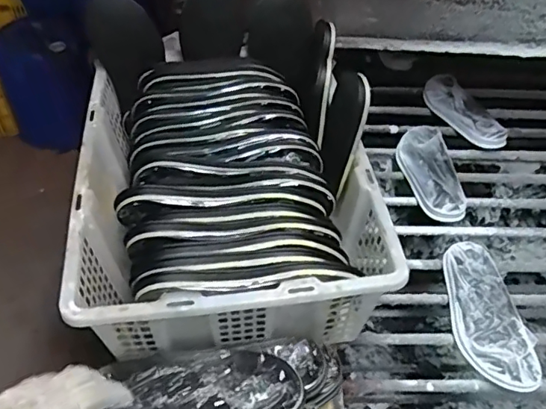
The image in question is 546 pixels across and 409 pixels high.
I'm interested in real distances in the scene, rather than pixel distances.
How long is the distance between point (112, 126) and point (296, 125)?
29.4 cm

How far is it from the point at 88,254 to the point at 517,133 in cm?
85.7

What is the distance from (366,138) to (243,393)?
1.954 feet

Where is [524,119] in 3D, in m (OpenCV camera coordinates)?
(0.521, -0.175, 1.076)

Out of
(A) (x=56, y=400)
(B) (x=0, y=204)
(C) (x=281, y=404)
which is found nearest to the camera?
(A) (x=56, y=400)

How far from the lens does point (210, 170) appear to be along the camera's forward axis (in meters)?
0.615

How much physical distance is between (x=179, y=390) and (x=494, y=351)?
41.6cm

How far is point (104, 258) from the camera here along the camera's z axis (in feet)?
2.036

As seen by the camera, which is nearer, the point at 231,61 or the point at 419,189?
the point at 231,61

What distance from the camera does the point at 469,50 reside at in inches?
33.53

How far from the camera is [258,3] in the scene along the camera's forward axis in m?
0.806

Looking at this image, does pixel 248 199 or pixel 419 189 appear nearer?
pixel 248 199

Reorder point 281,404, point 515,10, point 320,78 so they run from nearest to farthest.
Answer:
point 281,404 < point 320,78 < point 515,10

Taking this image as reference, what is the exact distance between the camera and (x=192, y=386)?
549 millimetres

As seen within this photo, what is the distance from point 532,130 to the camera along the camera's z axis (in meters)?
1.052

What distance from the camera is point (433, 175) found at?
903mm

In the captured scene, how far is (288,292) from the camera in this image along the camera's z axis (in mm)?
515

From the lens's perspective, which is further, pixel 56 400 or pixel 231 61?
pixel 231 61

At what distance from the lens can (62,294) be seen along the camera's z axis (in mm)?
500

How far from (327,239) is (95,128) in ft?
1.152

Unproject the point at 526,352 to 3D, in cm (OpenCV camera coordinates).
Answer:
(33.3, 19.4, 68.2)

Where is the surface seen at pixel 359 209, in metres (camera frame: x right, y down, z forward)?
(0.105, 0.006, 0.633)

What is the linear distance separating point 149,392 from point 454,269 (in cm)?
47.4
